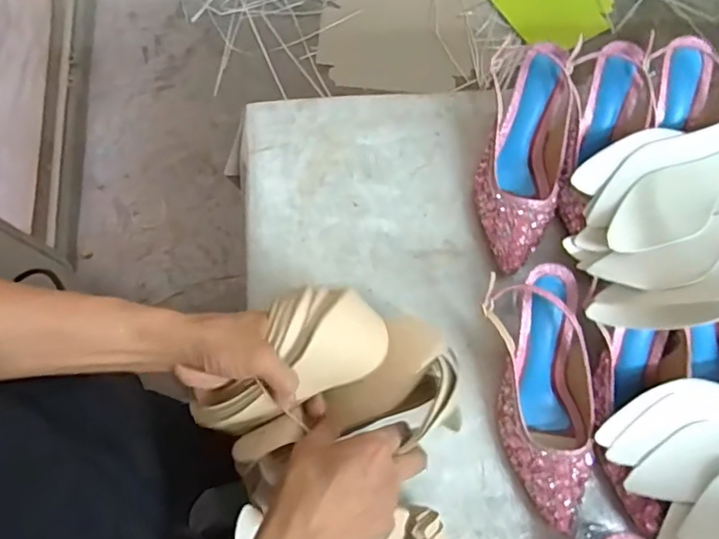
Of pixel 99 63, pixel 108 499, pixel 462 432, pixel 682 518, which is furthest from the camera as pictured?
pixel 99 63

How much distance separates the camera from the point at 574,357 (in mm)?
535

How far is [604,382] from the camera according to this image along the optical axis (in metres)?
0.532

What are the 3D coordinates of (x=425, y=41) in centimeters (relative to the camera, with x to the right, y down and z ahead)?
(17.0, -58.5, 145.5)

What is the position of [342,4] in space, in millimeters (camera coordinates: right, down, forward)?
(-44, -693, 1483)

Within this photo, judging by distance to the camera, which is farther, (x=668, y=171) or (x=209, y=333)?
(x=668, y=171)

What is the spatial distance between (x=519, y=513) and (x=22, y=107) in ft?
4.789

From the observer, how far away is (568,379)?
1.771ft

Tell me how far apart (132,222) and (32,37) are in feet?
1.812

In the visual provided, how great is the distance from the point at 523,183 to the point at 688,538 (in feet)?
1.149

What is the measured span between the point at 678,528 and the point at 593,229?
26.6cm

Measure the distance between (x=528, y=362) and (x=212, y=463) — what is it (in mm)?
331

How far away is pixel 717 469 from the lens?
491 millimetres

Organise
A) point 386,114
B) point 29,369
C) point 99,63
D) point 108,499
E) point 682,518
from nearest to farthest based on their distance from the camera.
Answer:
point 108,499
point 29,369
point 682,518
point 386,114
point 99,63

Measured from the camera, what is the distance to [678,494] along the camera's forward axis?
0.483 m

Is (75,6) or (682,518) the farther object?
(75,6)

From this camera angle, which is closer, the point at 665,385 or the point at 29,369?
the point at 29,369

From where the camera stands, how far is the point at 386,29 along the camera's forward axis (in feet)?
4.836

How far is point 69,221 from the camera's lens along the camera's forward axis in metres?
1.357

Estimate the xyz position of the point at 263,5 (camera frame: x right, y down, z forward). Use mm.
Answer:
(-250, -689, 1482)

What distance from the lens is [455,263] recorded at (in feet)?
1.968

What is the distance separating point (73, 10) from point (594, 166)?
1.410m

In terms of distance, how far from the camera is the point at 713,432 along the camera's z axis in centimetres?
50.5
